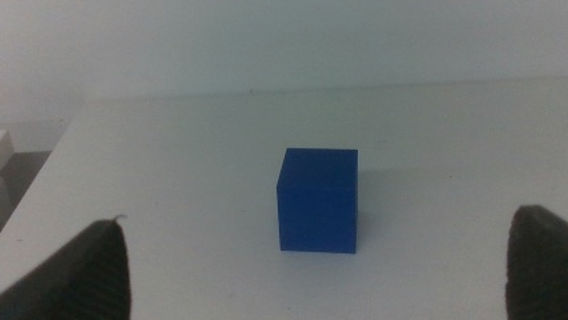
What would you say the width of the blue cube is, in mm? about 50 mm
